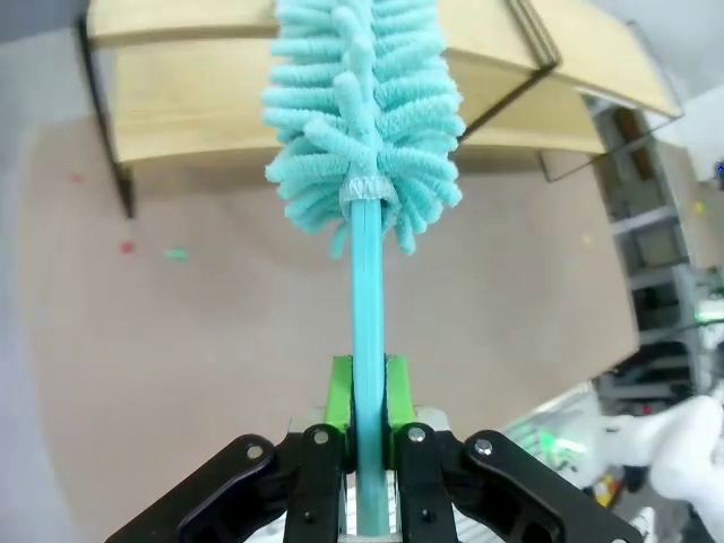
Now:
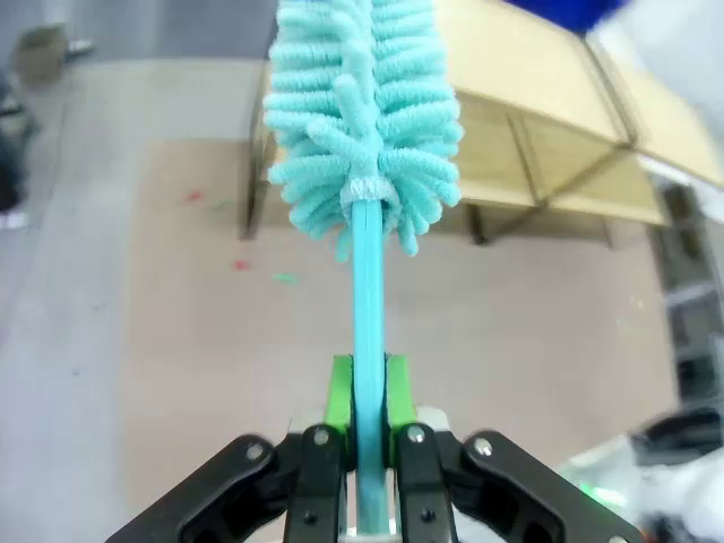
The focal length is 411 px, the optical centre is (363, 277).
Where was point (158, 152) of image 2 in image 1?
[41, 137]
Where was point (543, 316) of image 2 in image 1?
[475, 261]
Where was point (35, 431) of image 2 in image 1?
out of view
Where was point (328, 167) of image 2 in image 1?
moved
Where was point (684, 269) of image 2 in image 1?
[636, 191]
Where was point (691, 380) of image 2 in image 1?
[653, 308]
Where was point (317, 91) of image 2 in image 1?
moved
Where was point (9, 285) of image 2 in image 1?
out of view
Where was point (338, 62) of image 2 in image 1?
moved
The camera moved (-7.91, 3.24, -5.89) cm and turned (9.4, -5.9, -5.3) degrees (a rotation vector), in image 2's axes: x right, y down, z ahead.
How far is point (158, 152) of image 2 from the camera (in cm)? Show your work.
Same point in image 1: (41, 137)
Lens distortion: too large to triangulate
Depth by eye ≈ 57.5 cm
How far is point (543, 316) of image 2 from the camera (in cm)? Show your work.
Same point in image 1: (475, 261)
Lens distortion: too large to triangulate
Depth by eye ≈ 72.3 cm
